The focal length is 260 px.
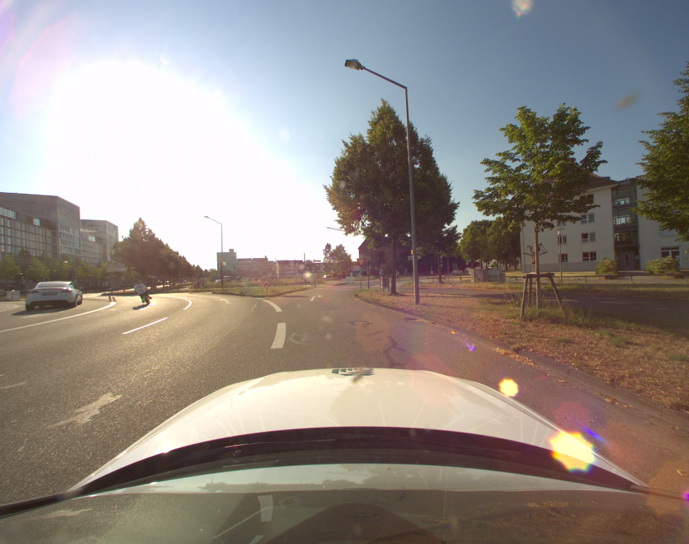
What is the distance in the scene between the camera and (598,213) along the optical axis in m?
35.9

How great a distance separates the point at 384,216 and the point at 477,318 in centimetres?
706

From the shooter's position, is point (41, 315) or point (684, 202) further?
point (41, 315)

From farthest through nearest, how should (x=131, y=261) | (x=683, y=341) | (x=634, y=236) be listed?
(x=131, y=261)
(x=634, y=236)
(x=683, y=341)

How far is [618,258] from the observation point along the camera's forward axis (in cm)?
3521

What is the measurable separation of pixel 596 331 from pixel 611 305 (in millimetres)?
4504

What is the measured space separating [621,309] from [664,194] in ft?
17.2

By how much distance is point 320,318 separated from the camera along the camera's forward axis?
910cm

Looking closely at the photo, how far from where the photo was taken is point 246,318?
9503mm

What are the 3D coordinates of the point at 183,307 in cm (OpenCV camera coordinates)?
(-914, 202, 1417)

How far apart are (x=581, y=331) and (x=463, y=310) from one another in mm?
3371

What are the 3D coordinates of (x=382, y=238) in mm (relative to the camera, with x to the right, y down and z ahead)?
(2471, -2338, 19034)

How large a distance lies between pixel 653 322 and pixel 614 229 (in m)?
41.4

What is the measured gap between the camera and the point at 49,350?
5.80 m

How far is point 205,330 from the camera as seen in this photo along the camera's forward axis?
7.51 m

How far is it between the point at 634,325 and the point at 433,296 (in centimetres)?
857

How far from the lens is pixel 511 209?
6.97 m

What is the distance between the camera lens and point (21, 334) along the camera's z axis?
7732mm

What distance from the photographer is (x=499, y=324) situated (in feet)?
21.2

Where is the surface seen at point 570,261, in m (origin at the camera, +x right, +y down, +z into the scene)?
(32.75, -1.29, 38.23)

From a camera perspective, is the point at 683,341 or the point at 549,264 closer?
the point at 683,341

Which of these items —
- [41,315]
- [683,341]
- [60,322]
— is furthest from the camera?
[41,315]

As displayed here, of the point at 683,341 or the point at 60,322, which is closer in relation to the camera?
the point at 683,341
